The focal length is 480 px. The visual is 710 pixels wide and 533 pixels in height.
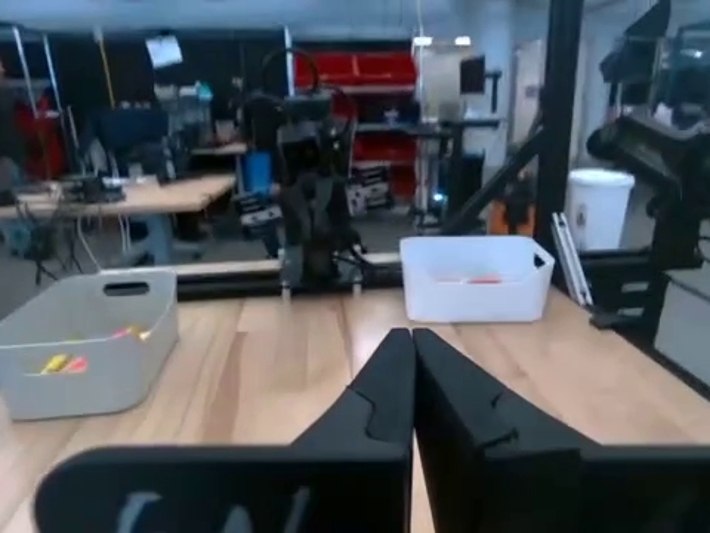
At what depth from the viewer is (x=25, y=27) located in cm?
395.1

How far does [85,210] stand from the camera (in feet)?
5.997

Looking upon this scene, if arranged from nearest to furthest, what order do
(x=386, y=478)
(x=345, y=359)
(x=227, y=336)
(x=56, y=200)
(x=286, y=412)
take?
(x=386, y=478), (x=286, y=412), (x=345, y=359), (x=227, y=336), (x=56, y=200)

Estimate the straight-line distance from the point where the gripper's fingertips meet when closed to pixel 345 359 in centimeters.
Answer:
44.5

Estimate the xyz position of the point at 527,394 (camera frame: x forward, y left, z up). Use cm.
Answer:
(46.4, -17.0, -12.6)

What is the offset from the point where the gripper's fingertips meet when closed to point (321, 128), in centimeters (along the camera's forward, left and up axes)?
(43.5, 5.1, 17.6)

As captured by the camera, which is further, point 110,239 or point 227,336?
point 110,239

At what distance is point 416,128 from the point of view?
393.6cm

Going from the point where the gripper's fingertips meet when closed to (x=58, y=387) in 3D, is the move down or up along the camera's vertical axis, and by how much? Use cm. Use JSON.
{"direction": "down", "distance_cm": 9.1}

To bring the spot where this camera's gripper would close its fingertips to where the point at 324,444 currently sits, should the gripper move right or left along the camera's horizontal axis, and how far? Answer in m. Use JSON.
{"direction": "left", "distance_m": 0.017}

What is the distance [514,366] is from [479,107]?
12.335ft

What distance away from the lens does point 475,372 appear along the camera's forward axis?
8.0 cm

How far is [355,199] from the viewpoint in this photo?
1.955ft

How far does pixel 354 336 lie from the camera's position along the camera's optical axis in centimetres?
59.7

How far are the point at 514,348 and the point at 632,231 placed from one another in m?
3.528

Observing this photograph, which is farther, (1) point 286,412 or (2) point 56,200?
(2) point 56,200

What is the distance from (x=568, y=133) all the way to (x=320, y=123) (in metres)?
0.380

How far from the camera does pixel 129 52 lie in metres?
4.076

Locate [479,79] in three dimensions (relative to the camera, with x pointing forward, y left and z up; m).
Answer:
(3.796, -1.001, 1.495)

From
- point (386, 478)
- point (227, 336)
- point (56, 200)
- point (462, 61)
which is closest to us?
point (386, 478)

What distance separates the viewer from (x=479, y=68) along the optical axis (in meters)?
3.776

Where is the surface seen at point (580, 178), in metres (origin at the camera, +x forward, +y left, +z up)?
(3.288, -1.578, 0.615)

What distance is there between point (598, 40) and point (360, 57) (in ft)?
7.115

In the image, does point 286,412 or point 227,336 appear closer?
point 286,412

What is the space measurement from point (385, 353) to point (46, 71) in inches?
193.65

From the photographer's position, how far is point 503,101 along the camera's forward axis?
4.007 m

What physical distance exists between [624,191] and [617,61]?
1.693m
